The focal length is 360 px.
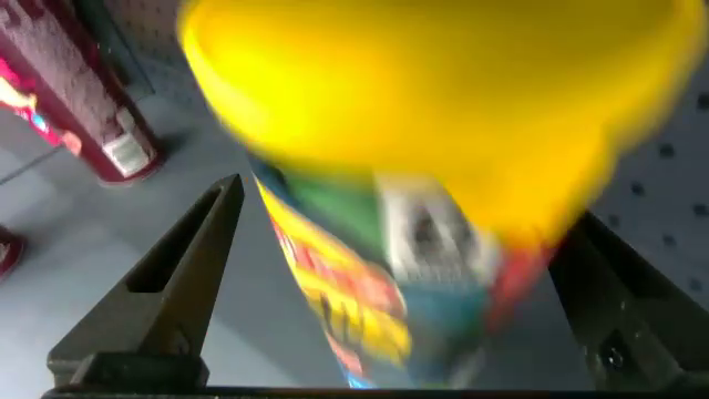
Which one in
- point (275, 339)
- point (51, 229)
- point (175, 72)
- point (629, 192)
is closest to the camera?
point (629, 192)

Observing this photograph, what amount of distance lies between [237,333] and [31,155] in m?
0.332

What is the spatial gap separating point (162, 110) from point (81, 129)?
0.137 m

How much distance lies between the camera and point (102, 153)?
1.002 ft

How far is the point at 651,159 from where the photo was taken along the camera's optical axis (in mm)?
178

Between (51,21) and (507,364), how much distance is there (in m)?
0.360

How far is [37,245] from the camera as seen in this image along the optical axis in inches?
11.77

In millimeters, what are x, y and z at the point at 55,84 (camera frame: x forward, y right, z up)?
(257, -213, 83)

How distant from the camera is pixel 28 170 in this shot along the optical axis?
0.370 metres

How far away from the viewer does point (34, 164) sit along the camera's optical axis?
0.376 metres

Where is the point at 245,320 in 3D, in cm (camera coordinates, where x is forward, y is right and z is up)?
(24.3, -7.4, -7.9)

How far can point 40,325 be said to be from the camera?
25.3 cm

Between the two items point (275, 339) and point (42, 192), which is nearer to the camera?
point (275, 339)

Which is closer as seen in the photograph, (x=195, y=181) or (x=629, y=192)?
(x=629, y=192)

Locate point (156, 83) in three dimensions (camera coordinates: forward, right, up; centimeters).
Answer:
(42.4, -23.3, 13.8)

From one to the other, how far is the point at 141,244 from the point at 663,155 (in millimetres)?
343

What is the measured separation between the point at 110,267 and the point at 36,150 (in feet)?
0.719

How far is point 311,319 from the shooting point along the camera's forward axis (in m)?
0.240

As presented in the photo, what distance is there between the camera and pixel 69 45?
0.252 meters

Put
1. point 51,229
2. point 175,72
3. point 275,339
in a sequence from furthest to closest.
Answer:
point 175,72, point 51,229, point 275,339

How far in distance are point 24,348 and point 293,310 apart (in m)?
0.179

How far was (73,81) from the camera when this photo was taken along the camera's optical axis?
263 millimetres

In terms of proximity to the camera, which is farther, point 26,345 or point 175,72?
point 175,72
